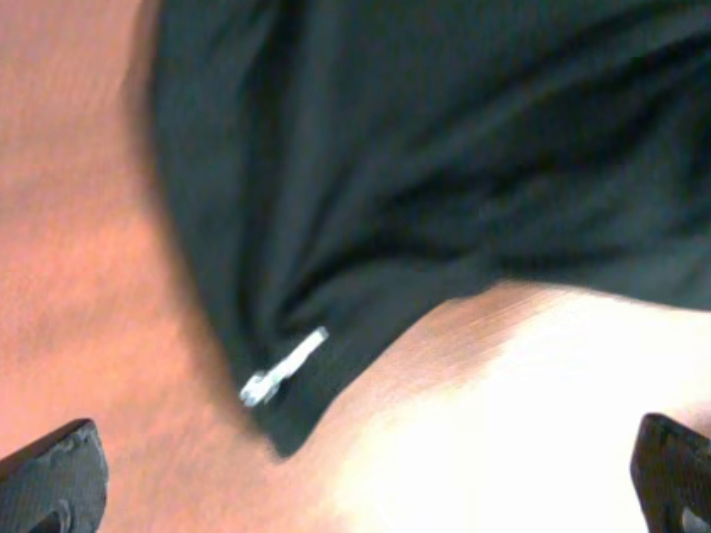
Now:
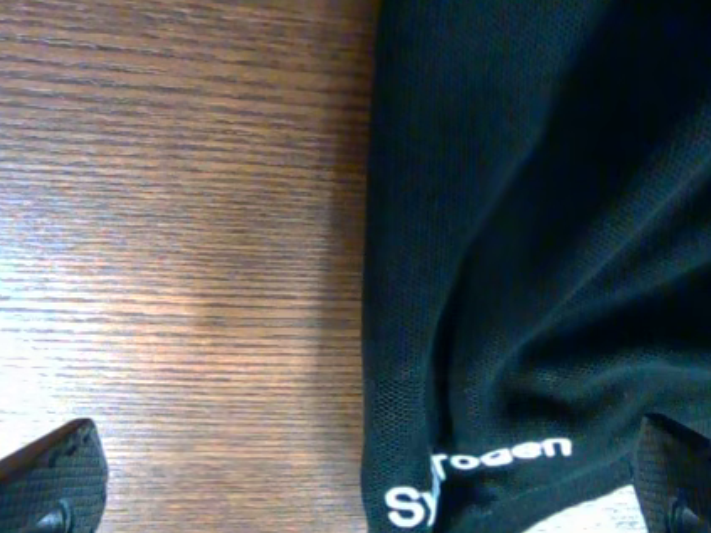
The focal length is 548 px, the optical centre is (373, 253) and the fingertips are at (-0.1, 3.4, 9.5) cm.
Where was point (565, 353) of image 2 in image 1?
[298, 301]
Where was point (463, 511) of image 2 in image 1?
[288, 392]
